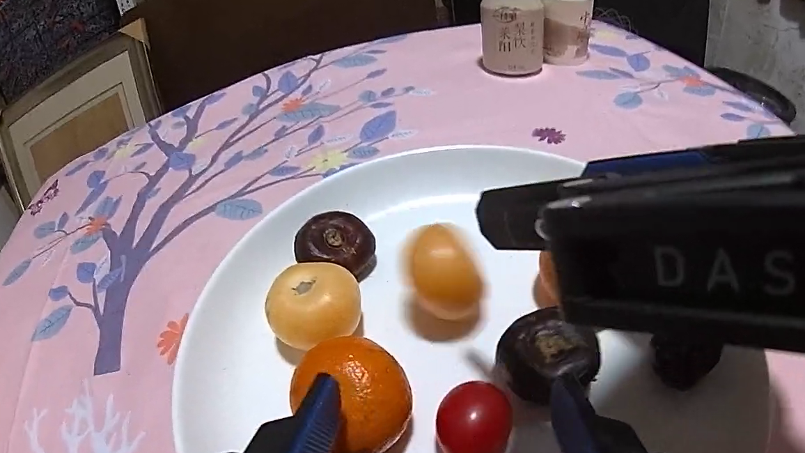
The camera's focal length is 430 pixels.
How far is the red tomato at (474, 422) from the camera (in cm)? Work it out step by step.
Real size ~ 2.6 cm
Edges: (436, 422), (511, 422)
Apparent size = 511 - 436 = 75 px
Distance from the camera = focal length * real size / apparent size = 430 * 2.6 / 75 = 14.9 cm
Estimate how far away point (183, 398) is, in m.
0.14
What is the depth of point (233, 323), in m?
0.18
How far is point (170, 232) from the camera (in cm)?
27.2
